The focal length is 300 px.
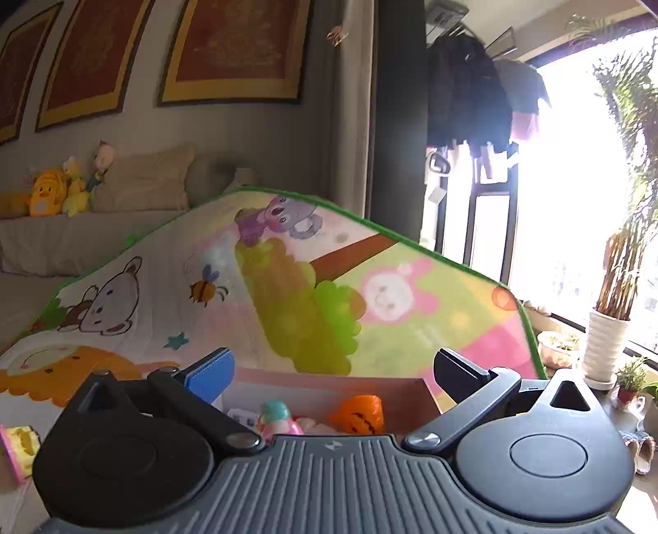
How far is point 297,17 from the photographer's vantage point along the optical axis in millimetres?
1124

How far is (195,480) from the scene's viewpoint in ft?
0.137

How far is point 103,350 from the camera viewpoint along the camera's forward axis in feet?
1.328

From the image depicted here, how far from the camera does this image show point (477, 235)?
296.0 cm

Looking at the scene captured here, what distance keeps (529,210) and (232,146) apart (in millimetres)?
2272

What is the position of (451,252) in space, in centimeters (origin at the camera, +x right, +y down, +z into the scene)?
(141.5, -29.6, 347.3)

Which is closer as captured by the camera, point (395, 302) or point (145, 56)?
point (395, 302)

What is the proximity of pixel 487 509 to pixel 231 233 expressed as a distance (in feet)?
1.880

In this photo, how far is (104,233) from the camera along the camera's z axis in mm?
980

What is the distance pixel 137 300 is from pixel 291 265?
0.328 metres

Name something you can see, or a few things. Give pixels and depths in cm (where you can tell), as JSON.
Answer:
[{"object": "orange pumpkin toy", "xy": [360, 415], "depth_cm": 25.7}, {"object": "teal cap", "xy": [278, 417]}]

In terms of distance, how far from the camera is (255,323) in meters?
0.444

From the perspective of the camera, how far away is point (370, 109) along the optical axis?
2.525 feet

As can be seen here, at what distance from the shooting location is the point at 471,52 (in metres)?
1.300

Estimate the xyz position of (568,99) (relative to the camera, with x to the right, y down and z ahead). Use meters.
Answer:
(1.587, -1.203, 1.341)

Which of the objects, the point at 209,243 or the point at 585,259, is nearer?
the point at 209,243

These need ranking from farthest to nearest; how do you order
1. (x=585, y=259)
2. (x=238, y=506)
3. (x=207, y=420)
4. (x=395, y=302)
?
(x=585, y=259), (x=395, y=302), (x=207, y=420), (x=238, y=506)

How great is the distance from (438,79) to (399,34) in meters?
0.463
